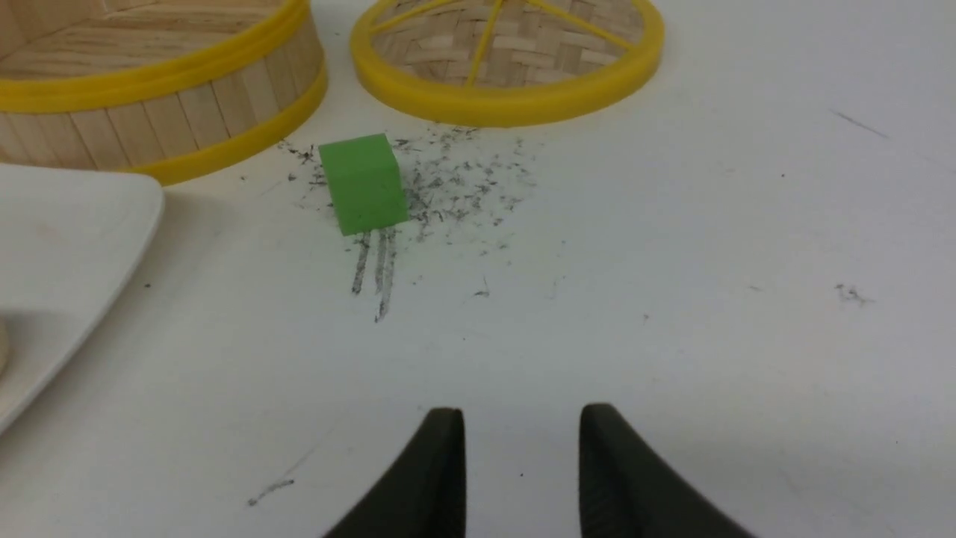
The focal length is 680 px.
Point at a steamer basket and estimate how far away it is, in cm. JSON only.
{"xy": [469, 62], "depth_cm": 42.9}
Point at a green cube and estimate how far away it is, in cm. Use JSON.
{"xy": [360, 163], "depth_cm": 33.4}
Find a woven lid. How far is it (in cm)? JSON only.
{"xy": [553, 39], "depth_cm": 43.9}
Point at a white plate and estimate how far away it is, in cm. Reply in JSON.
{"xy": [78, 215], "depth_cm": 35.3}
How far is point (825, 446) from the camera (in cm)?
24.4
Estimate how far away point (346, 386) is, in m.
0.274
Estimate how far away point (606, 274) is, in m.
0.316
